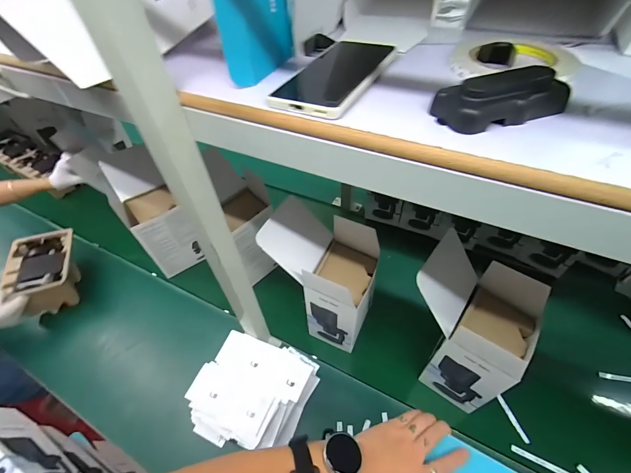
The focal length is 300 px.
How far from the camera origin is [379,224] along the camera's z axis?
108.1 centimetres

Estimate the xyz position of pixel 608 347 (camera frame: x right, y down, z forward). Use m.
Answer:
(0.743, 0.281, 0.766)

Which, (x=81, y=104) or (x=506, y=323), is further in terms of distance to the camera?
(x=506, y=323)

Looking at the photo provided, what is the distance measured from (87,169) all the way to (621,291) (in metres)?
1.501

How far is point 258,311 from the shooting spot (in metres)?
0.655

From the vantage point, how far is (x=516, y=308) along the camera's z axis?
0.542 metres

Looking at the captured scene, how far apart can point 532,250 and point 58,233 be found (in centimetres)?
137.4

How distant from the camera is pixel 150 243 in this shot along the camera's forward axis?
0.800 m

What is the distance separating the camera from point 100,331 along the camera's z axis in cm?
82.8

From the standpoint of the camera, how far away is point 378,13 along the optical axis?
19.10 inches

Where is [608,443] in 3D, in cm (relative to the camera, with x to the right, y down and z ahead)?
(61.7, 43.7, 63.7)

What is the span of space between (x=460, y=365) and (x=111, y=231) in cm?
144.9

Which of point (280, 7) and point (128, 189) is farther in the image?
point (128, 189)

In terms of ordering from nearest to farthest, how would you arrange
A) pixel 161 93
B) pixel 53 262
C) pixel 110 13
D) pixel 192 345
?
1. pixel 110 13
2. pixel 161 93
3. pixel 192 345
4. pixel 53 262

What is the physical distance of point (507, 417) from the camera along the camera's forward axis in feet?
2.051

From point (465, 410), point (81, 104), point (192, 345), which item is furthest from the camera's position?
point (192, 345)

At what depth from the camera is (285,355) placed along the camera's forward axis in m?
0.671

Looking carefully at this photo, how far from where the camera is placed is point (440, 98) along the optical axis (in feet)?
0.814

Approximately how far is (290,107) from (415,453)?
43.3cm

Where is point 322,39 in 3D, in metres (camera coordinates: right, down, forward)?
(0.008, -0.227, 0.349)

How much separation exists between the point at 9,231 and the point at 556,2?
161.6cm

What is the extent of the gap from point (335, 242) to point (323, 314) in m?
0.161
